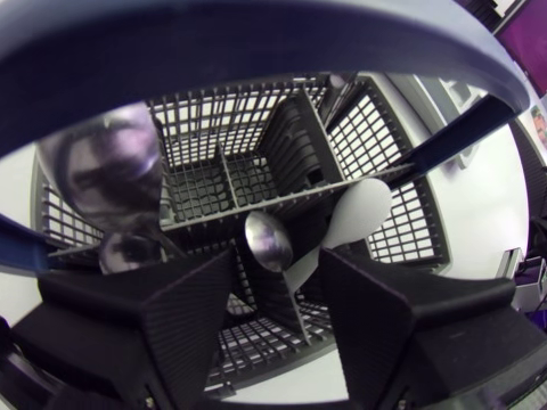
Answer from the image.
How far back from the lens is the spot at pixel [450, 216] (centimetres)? 31.2 centimetres
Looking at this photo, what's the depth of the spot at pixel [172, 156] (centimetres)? 19.4 centimetres
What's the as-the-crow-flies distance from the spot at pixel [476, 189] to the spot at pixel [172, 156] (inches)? 18.6 inches
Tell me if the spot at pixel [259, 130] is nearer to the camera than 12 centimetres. No
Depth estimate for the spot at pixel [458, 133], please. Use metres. 0.110 metres
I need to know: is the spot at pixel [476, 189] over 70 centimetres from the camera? No
